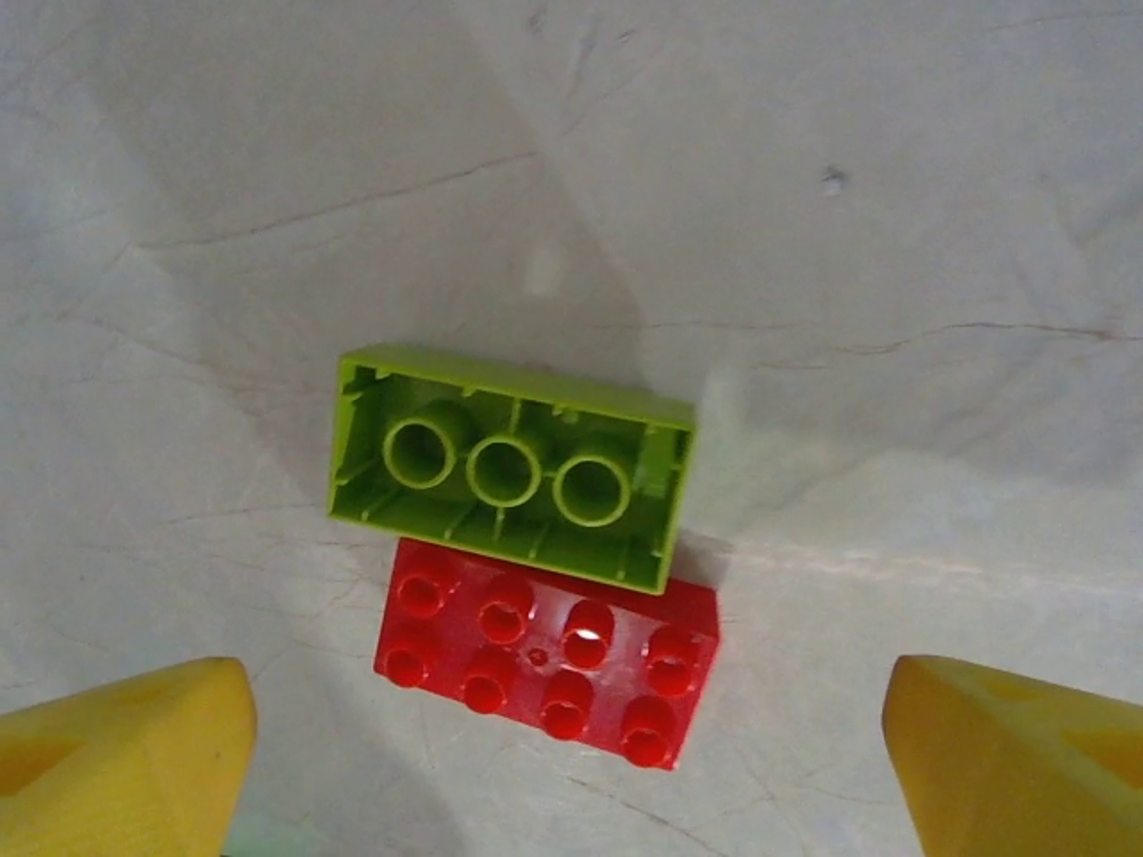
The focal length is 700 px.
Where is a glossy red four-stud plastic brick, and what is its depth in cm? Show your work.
Position in the image: (597, 665)
Edges: (385, 618), (704, 682)
Span in pixels = √((704 − 385)² + (682 − 618)²) = 325 px
Real span ≈ 6.3 cm
Distance = focal length × real span / span in pixels = 700 × 6.3 / 325 = 13.6 cm
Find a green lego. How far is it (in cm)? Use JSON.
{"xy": [493, 459], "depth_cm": 13.0}
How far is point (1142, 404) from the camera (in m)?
0.124
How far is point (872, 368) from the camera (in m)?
0.130
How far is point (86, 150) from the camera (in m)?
0.146
